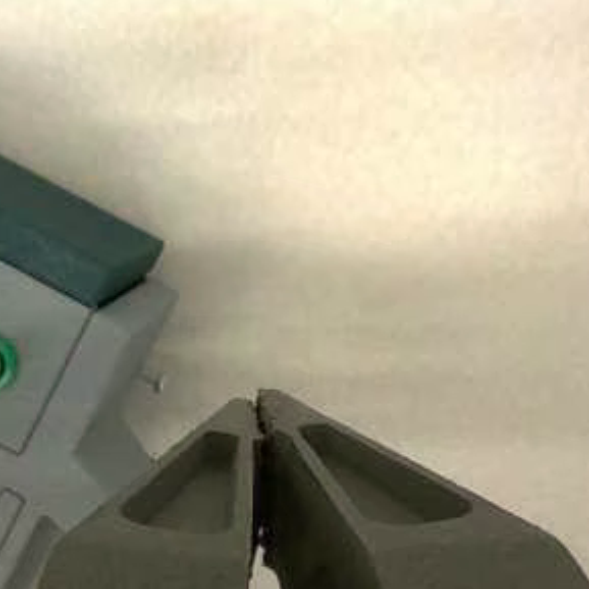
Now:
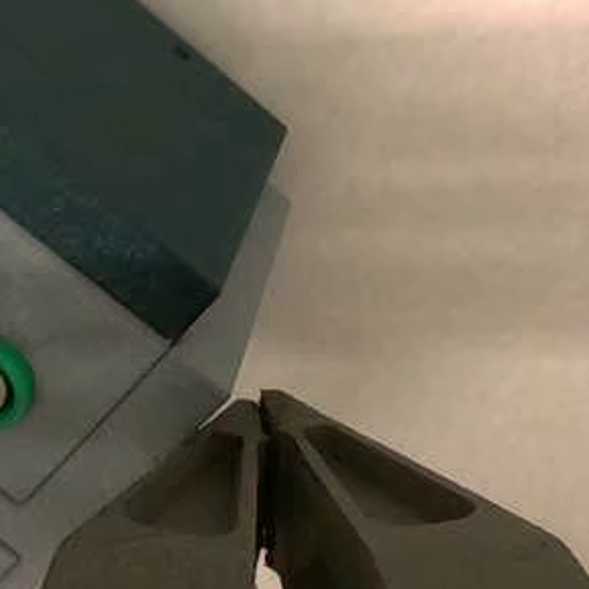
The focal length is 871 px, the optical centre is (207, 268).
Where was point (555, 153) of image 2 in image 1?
[283, 367]
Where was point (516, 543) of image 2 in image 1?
on the gripper
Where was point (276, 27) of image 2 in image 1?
hidden
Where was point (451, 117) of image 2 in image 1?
[217, 342]
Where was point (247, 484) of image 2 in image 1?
on the gripper
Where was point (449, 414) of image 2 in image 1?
hidden
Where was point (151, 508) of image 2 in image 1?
on the gripper
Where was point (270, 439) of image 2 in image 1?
on the gripper
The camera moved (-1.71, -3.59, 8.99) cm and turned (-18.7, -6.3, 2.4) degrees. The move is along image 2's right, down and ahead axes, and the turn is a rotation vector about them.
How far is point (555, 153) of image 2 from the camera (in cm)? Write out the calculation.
Match in image 1: (283, 367)
Lens distortion: small
With the camera's turn undone = (283, 367) rotated by (18.7, 6.3, -2.4) degrees = (382, 73)
Shift in x = 382 - 555 = -173 px
Pixels from centre = 382 - 207 = 175 px
Depth = (focal length * move right - pixels from centre * move ahead) / shift = (871 * (-1.71) - 175 * 8.99) / (-173) = (-1489.41 - 1573.25) / (-173) = -3062.66 / (-173) = 17.7 cm
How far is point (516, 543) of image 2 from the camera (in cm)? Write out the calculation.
Match in image 1: it moves with the camera, so can't triangulate
Depth ≈ 8.3 cm
